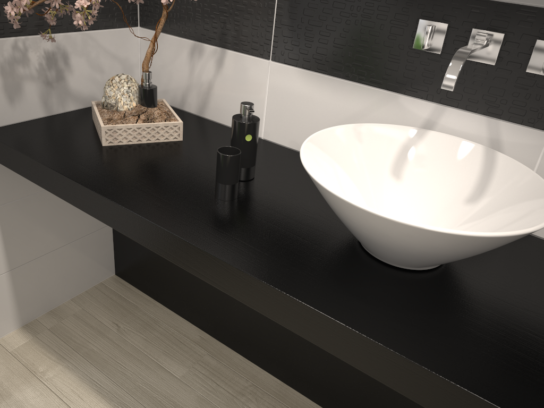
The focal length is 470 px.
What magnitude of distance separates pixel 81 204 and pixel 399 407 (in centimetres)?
116

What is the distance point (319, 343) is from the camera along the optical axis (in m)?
0.94

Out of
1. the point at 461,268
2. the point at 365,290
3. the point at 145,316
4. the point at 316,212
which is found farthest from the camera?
the point at 145,316

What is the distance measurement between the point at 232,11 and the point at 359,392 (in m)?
1.35

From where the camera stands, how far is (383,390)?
1.52m

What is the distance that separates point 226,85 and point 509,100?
945 mm

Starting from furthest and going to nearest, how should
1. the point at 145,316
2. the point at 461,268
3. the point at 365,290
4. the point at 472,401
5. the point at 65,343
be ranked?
the point at 145,316 → the point at 65,343 → the point at 461,268 → the point at 365,290 → the point at 472,401

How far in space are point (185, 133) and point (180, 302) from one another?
765mm

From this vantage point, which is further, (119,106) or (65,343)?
(65,343)

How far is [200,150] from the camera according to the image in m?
1.55

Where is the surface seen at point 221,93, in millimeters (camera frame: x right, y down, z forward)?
(-188, -353, 1745)

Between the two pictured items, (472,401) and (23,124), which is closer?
(472,401)

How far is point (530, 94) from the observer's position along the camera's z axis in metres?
1.17

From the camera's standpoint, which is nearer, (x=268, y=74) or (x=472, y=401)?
(x=472, y=401)

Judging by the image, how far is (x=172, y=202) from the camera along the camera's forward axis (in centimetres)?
123

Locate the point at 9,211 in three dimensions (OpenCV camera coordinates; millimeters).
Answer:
(-939, 81, 1683)

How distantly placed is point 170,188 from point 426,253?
704 mm

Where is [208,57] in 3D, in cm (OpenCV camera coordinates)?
(-23, -48, 172)

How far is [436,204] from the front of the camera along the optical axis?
1222mm

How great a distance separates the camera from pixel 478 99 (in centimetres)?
124

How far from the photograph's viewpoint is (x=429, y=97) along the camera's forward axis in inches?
51.7

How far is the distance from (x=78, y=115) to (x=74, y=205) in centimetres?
53

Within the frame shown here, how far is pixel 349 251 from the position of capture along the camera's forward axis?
112 centimetres
